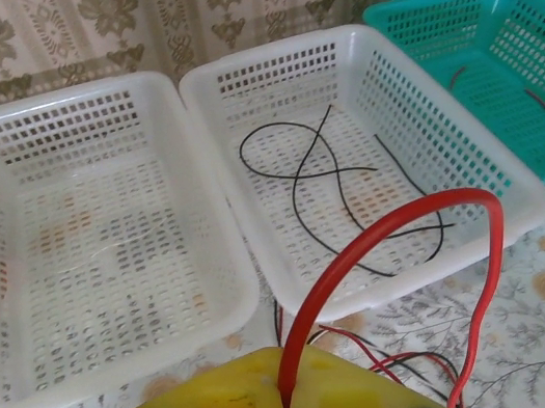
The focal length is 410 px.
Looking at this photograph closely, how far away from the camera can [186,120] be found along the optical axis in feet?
1.427

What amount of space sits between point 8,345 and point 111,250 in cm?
13.1

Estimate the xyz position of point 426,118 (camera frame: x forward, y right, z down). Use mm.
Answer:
(462, 176, -97)

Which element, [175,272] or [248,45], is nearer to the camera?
[175,272]

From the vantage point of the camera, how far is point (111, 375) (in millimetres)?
276

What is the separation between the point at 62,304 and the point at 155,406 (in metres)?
0.411

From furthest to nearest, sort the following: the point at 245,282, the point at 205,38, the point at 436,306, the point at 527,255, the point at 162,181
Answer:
the point at 205,38 → the point at 162,181 → the point at 527,255 → the point at 436,306 → the point at 245,282

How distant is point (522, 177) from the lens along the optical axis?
366mm

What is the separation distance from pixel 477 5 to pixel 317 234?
459 mm

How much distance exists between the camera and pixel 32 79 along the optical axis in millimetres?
508

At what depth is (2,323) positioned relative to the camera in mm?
389

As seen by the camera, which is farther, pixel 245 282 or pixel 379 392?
pixel 245 282

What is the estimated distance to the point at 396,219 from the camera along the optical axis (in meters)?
0.079

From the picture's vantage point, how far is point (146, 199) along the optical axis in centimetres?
49.9

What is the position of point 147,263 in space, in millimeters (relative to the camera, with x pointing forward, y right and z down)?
(445, -137, 65)

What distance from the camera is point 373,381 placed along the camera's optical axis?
7.1cm

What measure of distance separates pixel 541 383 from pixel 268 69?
17.81 inches
